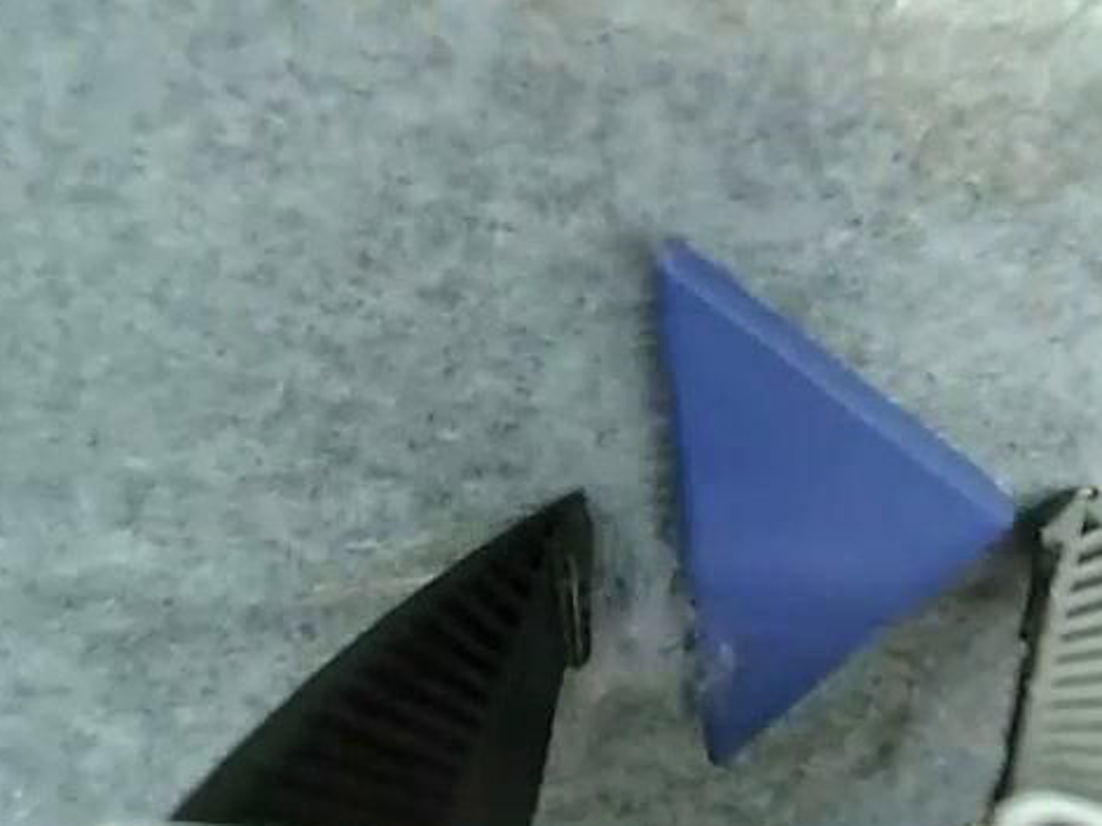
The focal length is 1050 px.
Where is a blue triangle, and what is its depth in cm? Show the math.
Location: (829, 513)
Edge pixels: (682, 503), (980, 472)
Apparent span = √((980 - 682)² + (503 - 472)²) = 300 px
Actual span ≈ 3.1 cm
Depth = focal length × actual span / apparent span = 1050 × 3.1 / 300 = 10.8 cm
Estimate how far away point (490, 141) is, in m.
0.100
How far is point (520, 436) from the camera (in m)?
0.115
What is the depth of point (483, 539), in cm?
12.2
